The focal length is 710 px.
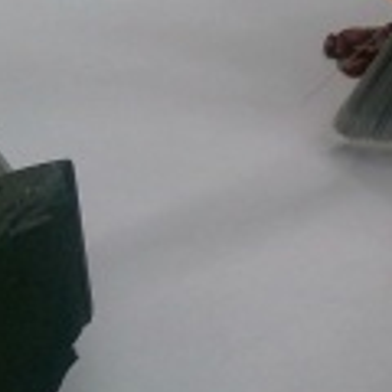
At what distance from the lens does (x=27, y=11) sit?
36.1 centimetres

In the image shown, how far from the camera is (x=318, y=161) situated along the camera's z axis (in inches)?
11.03

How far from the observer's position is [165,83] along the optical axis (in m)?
0.32

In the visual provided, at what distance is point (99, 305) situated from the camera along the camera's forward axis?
220 mm

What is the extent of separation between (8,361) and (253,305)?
0.15m

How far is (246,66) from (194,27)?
43 millimetres

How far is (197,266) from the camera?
234 mm

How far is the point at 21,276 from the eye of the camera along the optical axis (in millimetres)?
81

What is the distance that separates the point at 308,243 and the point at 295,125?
0.07m

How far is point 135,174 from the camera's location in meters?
0.27

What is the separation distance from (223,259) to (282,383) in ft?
0.17

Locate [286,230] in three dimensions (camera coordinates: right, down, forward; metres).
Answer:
(0.032, 0.012, 0.249)

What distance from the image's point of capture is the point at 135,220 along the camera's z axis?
25.0cm

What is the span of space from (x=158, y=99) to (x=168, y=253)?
0.09 m

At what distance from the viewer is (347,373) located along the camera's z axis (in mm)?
203

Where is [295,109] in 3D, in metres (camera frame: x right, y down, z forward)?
(0.044, -0.038, 0.308)

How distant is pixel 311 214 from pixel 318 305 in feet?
0.14

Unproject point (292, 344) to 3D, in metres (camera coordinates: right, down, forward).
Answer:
(0.029, 0.044, 0.211)
